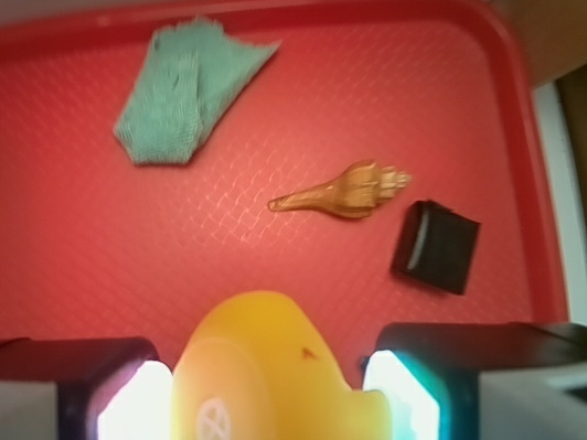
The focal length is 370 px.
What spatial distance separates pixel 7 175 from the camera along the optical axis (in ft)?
0.68

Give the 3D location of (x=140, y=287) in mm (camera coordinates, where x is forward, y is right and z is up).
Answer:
(217, -95, -42)

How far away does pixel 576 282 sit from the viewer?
0.28m

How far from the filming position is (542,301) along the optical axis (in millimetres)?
252

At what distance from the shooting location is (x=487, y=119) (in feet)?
0.86

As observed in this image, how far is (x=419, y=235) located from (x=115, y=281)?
0.19 m

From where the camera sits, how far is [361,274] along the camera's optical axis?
23.9 centimetres

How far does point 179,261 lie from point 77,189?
79 mm

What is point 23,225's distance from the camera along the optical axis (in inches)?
8.19

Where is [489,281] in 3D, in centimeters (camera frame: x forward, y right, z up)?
(25.2, 13.3, -4.2)

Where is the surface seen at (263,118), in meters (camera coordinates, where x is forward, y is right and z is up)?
(0.236, -0.019, 0.066)

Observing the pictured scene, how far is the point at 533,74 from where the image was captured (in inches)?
9.94

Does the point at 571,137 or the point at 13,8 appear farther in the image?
the point at 571,137

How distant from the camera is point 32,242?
0.683 feet

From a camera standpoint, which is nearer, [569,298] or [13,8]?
[13,8]

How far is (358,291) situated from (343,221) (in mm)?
46

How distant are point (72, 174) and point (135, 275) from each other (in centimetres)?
7.6

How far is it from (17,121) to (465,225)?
11.51 inches

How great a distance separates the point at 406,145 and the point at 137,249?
0.19 meters

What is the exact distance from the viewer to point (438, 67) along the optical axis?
0.26 m
